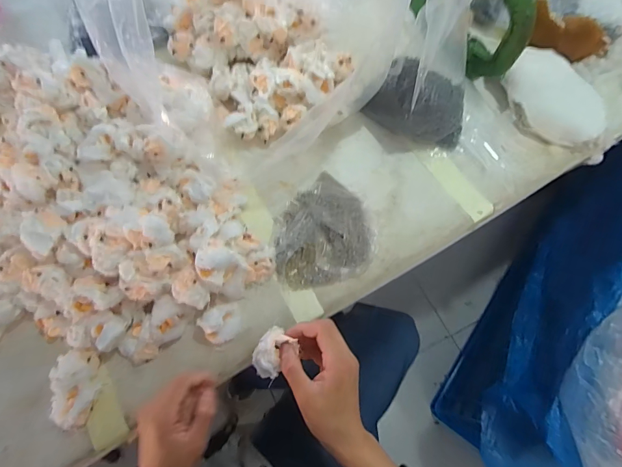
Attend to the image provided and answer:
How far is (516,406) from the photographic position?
72.2cm

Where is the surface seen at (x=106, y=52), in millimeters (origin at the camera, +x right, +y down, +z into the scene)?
(-298, -263, 512)

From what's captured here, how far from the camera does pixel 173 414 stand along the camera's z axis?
378 mm

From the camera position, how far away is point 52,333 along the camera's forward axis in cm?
48.7

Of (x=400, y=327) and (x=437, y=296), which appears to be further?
(x=437, y=296)

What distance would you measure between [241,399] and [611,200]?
1091 millimetres

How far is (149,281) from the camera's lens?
0.452 m

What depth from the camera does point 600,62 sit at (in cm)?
66.5

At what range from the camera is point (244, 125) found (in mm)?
602

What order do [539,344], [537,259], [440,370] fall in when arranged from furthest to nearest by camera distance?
[440,370], [537,259], [539,344]

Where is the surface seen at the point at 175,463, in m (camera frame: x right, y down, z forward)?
(-0.145, 0.243, 0.378)

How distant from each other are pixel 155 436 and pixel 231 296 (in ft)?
0.630

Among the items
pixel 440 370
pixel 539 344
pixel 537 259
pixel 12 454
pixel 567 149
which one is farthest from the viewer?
pixel 440 370

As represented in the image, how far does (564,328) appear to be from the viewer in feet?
2.499

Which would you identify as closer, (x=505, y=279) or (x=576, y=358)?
(x=576, y=358)

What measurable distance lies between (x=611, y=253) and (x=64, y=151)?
104.5 centimetres

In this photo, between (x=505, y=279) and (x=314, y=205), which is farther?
(x=505, y=279)

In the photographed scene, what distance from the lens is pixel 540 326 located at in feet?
2.775

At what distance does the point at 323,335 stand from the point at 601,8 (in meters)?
0.762

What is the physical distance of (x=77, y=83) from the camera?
553 millimetres

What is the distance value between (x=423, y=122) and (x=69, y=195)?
544 mm

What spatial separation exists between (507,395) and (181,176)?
2.442ft

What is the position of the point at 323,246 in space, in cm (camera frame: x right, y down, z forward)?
(1.7, 2.0, 56.0)
